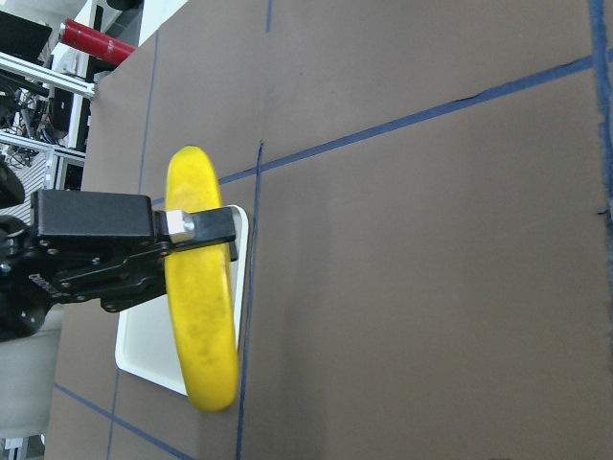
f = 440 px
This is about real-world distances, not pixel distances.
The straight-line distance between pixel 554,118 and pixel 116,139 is 972 millimeters.
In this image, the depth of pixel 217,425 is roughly 583 millimeters.
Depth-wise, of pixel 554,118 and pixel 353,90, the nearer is pixel 554,118.
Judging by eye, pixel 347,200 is 476 millimeters from the camera.
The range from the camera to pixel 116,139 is 1053 millimeters.
